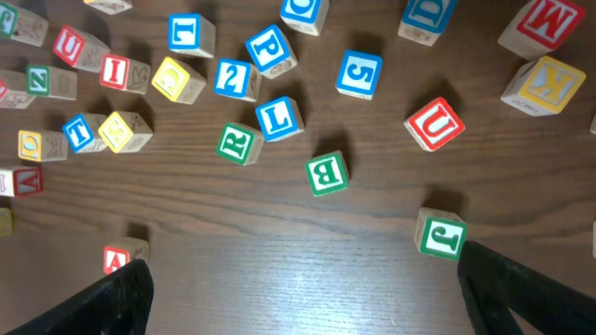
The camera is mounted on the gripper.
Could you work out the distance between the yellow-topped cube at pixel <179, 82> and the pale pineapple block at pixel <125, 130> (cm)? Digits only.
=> 7.4
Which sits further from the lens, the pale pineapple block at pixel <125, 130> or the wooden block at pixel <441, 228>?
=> pale pineapple block
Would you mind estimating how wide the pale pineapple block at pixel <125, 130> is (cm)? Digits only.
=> 4.2
